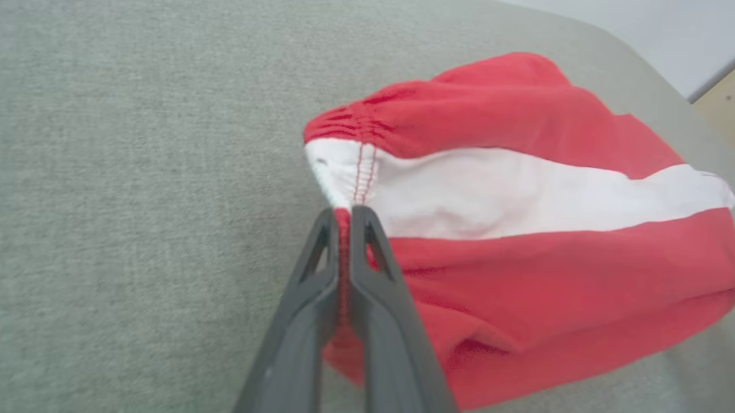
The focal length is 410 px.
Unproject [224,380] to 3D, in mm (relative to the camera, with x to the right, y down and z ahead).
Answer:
(-47, 57, 127)

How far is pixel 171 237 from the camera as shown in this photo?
142mm

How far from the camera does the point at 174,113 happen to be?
6.74 inches

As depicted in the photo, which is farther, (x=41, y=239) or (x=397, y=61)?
(x=397, y=61)

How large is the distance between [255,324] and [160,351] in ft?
0.104

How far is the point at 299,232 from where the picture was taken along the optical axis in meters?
0.166

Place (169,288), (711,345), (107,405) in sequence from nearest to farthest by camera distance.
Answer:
(107,405) < (169,288) < (711,345)

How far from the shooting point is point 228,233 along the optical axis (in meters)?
0.153

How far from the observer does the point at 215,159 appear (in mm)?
167

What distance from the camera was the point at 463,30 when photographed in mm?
353

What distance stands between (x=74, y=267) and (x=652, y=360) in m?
0.279

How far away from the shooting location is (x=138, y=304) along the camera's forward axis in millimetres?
126

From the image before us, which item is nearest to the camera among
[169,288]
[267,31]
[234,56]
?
[169,288]

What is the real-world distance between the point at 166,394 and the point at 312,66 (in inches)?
7.14

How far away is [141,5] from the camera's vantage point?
0.205 meters

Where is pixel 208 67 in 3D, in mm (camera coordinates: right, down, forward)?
(-80, -70, 196)

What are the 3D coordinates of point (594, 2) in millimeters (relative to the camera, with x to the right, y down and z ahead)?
(408, -370, 747)

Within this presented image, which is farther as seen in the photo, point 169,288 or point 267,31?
point 267,31

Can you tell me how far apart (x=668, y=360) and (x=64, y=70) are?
0.339 m

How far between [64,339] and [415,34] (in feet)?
0.948

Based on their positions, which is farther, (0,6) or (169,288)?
(0,6)

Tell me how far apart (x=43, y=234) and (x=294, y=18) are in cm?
19.5

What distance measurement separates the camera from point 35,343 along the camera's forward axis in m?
0.109
